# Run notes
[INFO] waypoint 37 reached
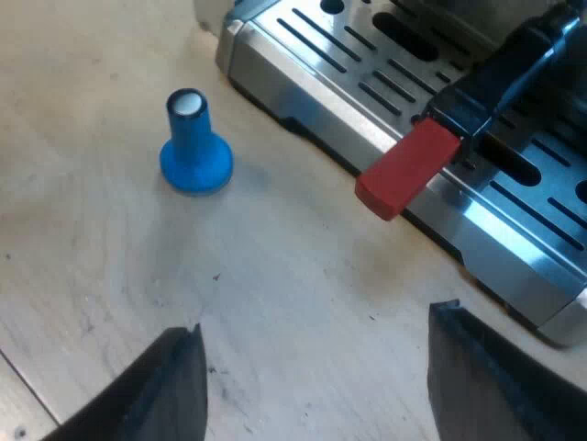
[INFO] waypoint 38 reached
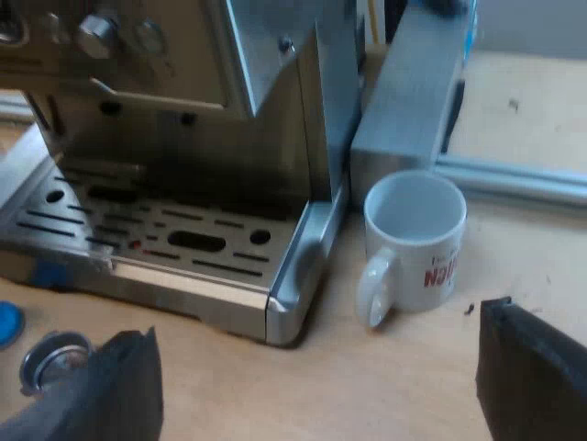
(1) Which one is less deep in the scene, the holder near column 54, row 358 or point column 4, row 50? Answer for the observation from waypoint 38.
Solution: Point column 4, row 50
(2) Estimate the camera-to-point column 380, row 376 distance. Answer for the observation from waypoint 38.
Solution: 464mm
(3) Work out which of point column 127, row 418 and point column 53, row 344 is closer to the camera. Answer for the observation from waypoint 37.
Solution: Point column 127, row 418
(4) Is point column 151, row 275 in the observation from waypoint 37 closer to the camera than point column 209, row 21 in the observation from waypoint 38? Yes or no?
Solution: No
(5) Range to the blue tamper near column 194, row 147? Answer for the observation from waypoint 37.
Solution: 365mm
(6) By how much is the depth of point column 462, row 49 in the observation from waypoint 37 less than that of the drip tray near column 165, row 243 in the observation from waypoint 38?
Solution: 104mm
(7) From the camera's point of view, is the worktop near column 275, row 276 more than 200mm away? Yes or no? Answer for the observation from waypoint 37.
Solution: Yes
